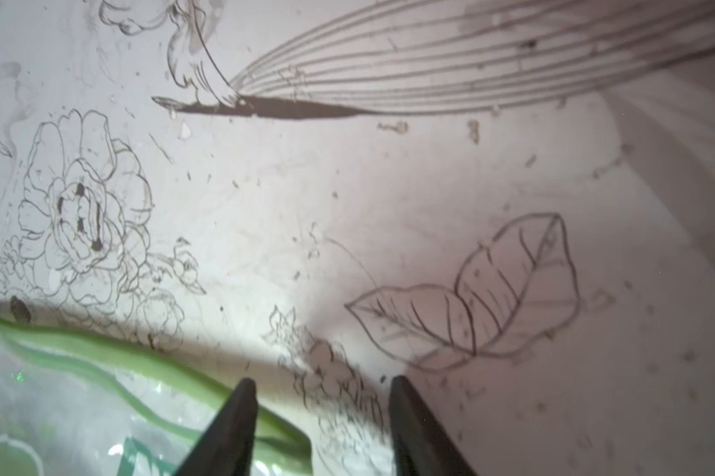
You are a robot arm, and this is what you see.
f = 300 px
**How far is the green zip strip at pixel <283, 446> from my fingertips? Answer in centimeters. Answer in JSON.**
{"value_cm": 3.2}

